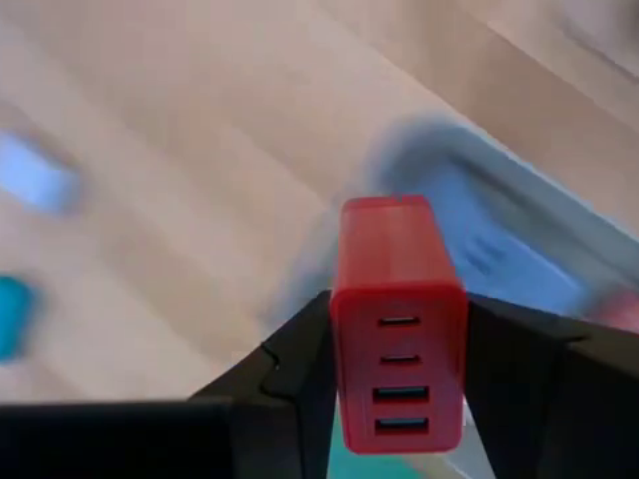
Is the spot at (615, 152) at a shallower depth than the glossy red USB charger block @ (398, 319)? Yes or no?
No.

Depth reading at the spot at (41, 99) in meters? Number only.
0.341

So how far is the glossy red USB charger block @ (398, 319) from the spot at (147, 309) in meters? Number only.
0.278

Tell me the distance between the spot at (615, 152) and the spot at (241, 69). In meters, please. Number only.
0.235

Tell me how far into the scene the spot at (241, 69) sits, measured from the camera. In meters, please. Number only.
0.291

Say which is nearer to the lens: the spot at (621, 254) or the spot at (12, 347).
spot at (621, 254)

